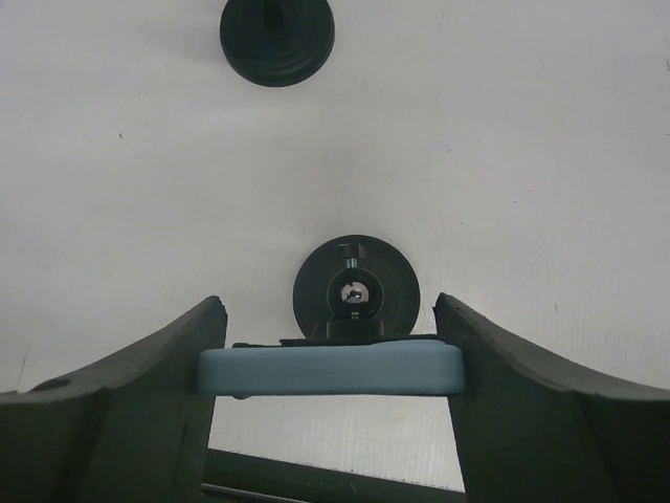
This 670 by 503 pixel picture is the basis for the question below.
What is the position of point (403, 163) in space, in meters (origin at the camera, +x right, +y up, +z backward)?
(0.063, 0.087, -0.384)

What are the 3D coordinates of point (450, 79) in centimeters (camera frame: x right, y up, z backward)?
(11.1, 17.2, -39.3)

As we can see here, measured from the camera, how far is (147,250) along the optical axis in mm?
380

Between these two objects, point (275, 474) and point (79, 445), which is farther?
point (275, 474)

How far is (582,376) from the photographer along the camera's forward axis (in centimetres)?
7.7

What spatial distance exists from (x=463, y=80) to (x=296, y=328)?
28.4cm

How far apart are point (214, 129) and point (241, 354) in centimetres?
32.9

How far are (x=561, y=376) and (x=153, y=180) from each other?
39.2 cm

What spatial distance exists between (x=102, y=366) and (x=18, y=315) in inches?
14.99

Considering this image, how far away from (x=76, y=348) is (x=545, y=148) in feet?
1.553

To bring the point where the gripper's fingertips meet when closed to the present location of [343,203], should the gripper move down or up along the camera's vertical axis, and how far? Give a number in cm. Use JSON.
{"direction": "up", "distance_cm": 6.7}

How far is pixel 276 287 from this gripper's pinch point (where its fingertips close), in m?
0.229

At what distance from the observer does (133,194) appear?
0.387m

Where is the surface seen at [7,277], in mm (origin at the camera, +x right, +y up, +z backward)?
(-310, -19, -381)

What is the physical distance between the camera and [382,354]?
0.110 m

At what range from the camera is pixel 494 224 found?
374 mm

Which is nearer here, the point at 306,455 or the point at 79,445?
the point at 79,445

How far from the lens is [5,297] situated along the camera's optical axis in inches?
14.92

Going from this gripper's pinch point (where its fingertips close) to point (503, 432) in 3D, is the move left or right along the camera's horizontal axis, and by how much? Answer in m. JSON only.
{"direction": "right", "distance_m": 0.038}

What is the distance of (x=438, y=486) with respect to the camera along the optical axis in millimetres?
347

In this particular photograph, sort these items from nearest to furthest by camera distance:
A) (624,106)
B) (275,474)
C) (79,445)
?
(79,445) → (275,474) → (624,106)

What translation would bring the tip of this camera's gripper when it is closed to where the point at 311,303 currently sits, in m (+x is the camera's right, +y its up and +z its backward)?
(-0.021, -0.023, -0.213)

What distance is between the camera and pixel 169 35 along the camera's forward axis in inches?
16.01

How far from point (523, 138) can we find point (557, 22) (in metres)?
0.126

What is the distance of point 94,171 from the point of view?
0.391 m

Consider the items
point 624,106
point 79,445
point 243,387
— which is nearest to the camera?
point 79,445
